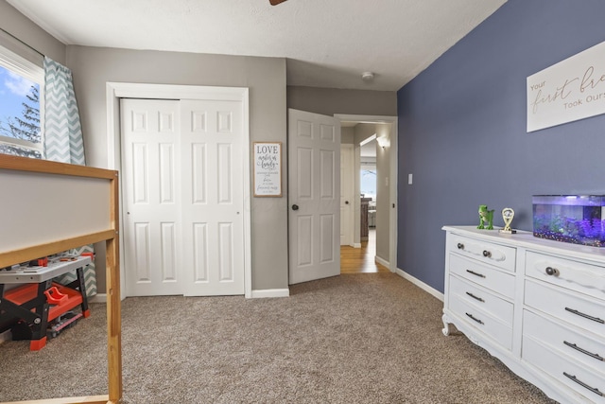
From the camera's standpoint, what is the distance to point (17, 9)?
2.01 meters

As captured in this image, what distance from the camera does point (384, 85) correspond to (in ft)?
11.3

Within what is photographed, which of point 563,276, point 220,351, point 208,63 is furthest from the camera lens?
point 208,63

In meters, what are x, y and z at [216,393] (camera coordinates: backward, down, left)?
(-1.43, 1.02, 0.46)

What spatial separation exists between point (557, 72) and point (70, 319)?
3.78 metres

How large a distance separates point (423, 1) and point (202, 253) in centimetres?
286

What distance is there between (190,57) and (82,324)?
2.56 meters

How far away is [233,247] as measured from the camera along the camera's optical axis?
2807 mm

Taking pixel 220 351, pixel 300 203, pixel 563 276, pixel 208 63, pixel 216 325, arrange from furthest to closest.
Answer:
pixel 300 203 > pixel 208 63 > pixel 216 325 > pixel 220 351 > pixel 563 276

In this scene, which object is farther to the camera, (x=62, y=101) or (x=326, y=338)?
(x=62, y=101)

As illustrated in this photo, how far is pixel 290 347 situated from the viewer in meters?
1.85

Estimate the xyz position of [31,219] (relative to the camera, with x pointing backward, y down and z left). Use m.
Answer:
(-0.85, 0.05, 0.86)

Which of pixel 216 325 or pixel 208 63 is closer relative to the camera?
pixel 216 325

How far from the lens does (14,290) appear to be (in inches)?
74.8

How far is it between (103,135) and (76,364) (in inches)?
77.8

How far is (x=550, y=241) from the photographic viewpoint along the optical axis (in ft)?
4.62

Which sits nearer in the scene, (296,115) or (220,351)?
(220,351)

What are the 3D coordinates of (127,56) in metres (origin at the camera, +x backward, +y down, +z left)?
(-2.58, -1.40, 1.69)

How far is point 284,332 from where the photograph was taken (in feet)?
6.75

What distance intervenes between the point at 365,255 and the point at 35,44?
4.64 metres

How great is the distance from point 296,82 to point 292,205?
5.11 feet

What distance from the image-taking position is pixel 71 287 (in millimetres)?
2318

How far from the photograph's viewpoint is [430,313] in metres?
2.36
